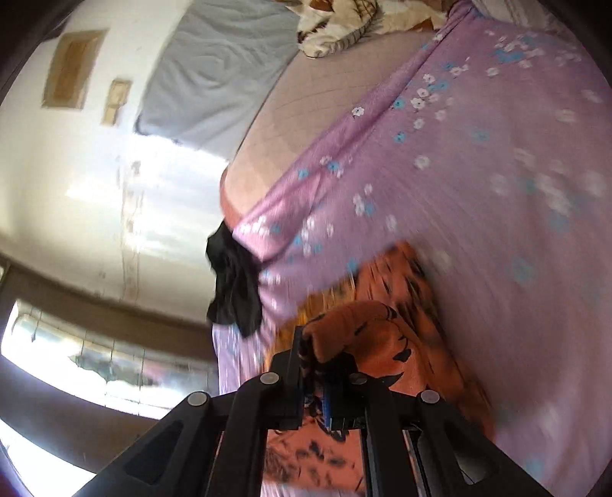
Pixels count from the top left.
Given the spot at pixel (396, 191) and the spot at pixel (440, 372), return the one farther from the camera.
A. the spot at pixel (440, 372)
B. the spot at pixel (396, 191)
B
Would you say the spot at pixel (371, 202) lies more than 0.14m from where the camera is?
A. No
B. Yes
B
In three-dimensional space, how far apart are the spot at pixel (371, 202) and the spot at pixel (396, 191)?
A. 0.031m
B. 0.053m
B
